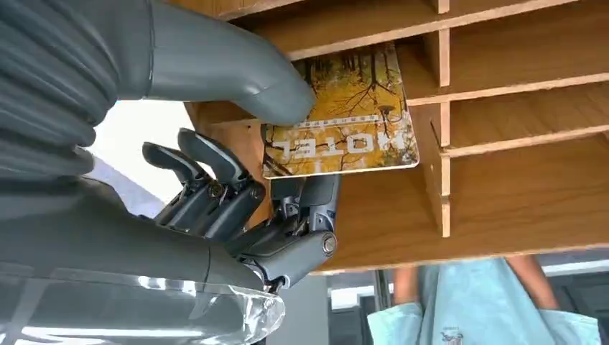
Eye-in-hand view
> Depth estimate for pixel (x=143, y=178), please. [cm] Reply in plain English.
Relative to the camera, pixel (x=143, y=178) sits at a depth of 34.1 centimeters.
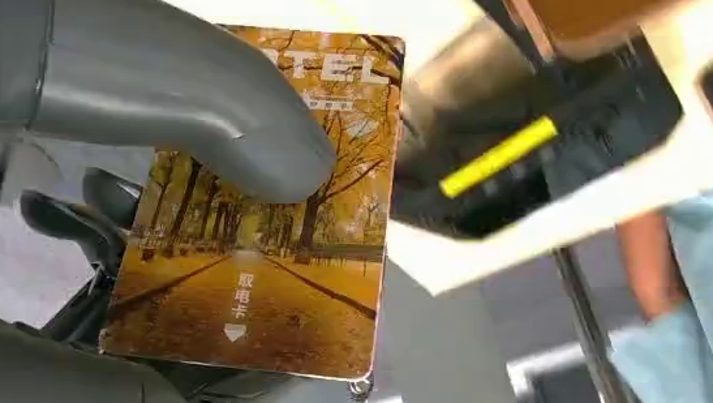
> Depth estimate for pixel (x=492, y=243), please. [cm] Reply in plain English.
Relative to the camera, pixel (x=492, y=243) sits at a depth of 56.6 centimeters.
